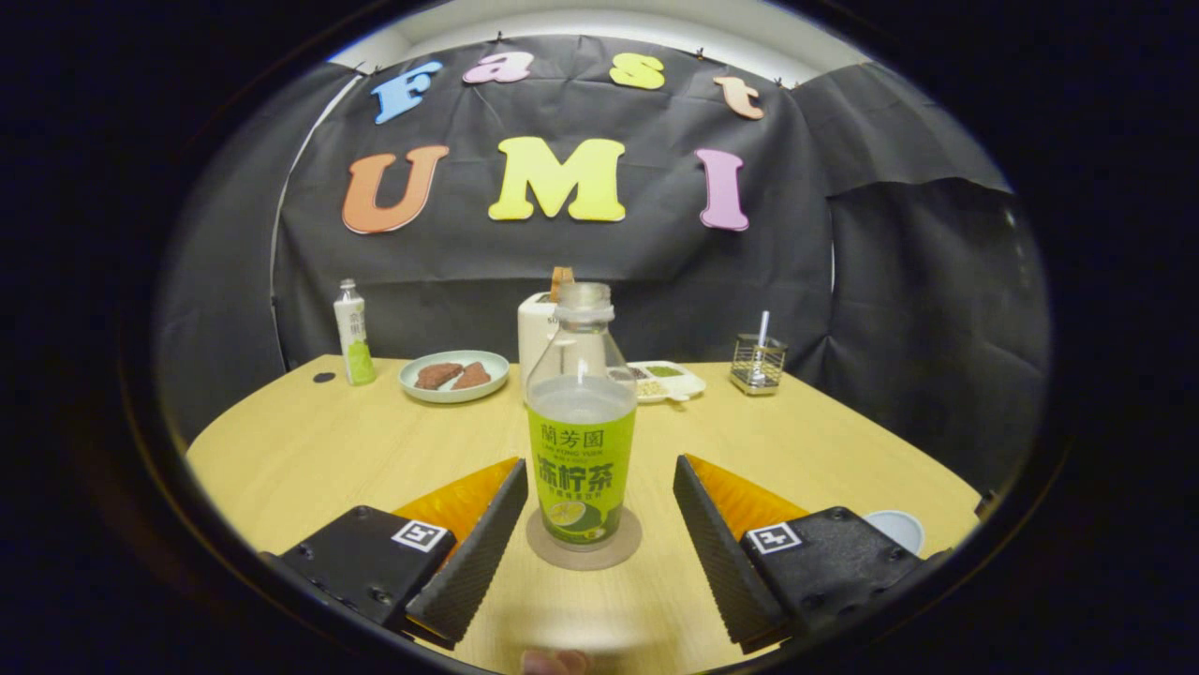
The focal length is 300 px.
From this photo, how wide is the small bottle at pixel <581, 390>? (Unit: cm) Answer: 5.6 centimeters.
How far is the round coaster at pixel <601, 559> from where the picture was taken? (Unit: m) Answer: 0.165 meters.
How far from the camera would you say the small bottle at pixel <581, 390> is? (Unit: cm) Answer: 14.6 centimeters.
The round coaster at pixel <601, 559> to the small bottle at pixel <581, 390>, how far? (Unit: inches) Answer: 6.1 inches.
